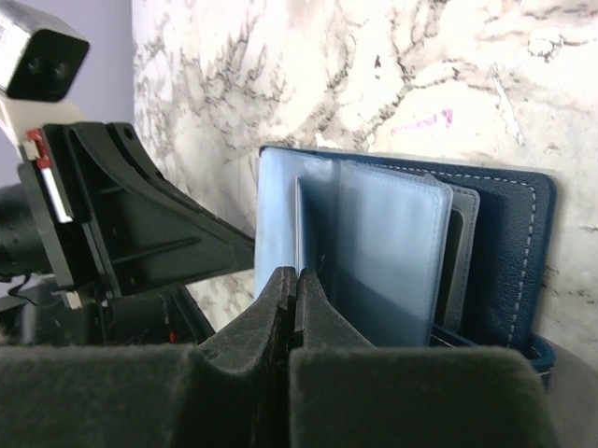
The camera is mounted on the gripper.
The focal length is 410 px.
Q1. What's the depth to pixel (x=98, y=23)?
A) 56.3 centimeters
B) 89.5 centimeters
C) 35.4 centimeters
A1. A

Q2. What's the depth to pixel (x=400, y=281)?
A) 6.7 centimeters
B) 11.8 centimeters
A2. B

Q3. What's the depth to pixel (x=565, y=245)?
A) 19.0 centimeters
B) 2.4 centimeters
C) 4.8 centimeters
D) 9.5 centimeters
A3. D

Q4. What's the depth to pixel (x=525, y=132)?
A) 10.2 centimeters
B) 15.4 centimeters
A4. A

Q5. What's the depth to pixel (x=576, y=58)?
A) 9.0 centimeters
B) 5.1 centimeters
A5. A

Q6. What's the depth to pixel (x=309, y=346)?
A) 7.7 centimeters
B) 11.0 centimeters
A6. A

